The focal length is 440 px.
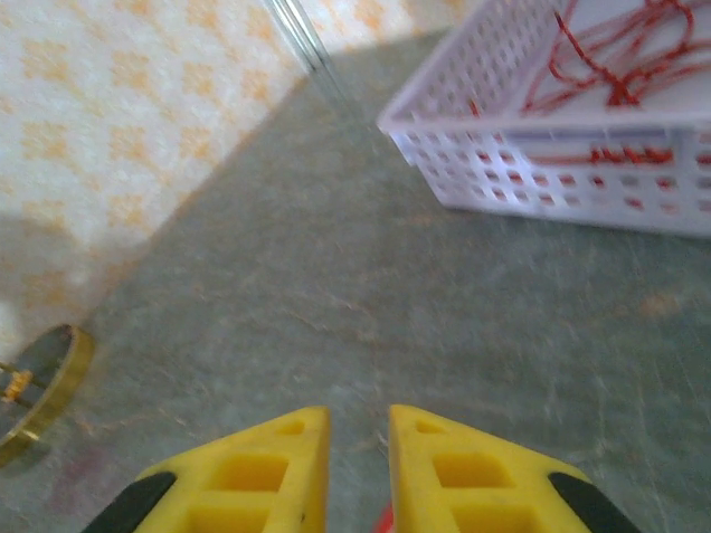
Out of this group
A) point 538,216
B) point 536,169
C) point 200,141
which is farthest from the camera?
point 200,141

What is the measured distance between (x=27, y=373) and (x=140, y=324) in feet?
0.435

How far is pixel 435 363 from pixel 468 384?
0.95 inches

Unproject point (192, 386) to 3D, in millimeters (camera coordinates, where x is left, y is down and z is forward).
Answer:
(125, 92, 337)

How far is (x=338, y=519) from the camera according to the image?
214 mm

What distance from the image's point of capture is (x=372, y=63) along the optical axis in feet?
1.928

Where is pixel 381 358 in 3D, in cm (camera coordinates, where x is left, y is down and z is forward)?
(-1.6, 5.5, 26.3)

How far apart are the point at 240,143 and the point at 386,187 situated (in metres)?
0.410

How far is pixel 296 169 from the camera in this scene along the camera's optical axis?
49.1cm

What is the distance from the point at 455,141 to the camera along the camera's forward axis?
0.250 m

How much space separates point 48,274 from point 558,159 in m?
0.612

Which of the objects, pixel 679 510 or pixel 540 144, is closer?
pixel 679 510

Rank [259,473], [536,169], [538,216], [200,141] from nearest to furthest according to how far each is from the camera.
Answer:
[259,473]
[536,169]
[538,216]
[200,141]

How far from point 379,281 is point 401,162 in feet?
0.443

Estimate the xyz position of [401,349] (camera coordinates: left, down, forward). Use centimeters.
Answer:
(-2.8, 4.9, 26.0)

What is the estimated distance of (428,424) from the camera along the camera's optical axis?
8.1 cm

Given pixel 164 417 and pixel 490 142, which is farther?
pixel 164 417

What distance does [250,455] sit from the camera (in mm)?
71

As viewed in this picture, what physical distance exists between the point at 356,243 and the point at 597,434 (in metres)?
0.214

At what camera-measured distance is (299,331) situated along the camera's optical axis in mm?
316

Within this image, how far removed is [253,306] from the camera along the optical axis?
1.190 ft

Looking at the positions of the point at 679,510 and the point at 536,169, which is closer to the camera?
the point at 679,510

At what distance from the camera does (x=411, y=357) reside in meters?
0.252
